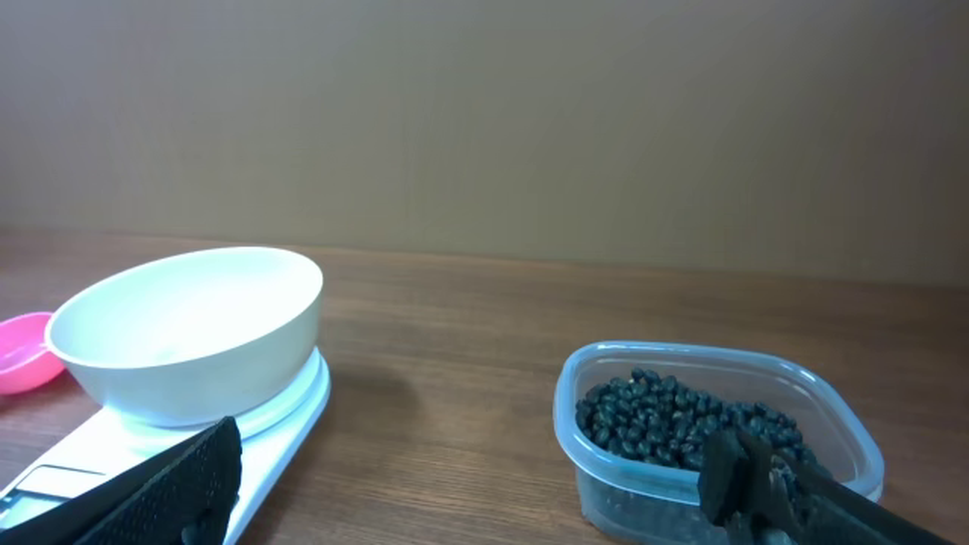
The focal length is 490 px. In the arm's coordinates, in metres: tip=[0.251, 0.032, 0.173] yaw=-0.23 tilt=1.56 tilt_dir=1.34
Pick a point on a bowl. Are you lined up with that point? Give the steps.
Bowl: at (183, 339)
Spot straight below the gripper: below the image
Gap right in the image ~ -0.237 m
Gap up in the image ~ 0.257 m
Image right, in the arm's axes = (cos(yaw), sin(yaw)) = (cos(-0.23), sin(-0.23)) = (0.974, -0.228)
Image up, in the arm's axes = (-sin(yaw), cos(yaw)) = (0.228, 0.974)
Move = gap right * image right + gap up * image up = -0.237 * (0.974, -0.228) + 0.257 * (0.228, 0.974) = (-0.172, 0.304) m
New position = tip + move = (0.251, 0.032) + (-0.172, 0.304) = (0.079, 0.336) m
Distance to move = sqrt((-0.172)**2 + 0.304**2) = 0.349 m
Lined up (within 0.02 m)? 0.349 >= 0.02, so no
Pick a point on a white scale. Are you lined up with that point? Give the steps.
White scale: at (112, 444)
Spot straight below the gripper: below the image
Gap right in the image ~ -0.241 m
Gap up in the image ~ 0.168 m
Image right, in the arm's axes = (cos(yaw), sin(yaw)) = (cos(-0.23), sin(-0.23)) = (0.974, -0.228)
Image up, in the arm's axes = (-sin(yaw), cos(yaw)) = (0.228, 0.974)
Move = gap right * image right + gap up * image up = -0.241 * (0.974, -0.228) + 0.168 * (0.228, 0.974) = (-0.196, 0.219) m
New position = tip + move = (0.251, 0.032) + (-0.196, 0.219) = (0.055, 0.251) m
Distance to move = sqrt((-0.196)**2 + 0.219**2) = 0.294 m
Lined up (within 0.02 m)? 0.294 >= 0.02, so no
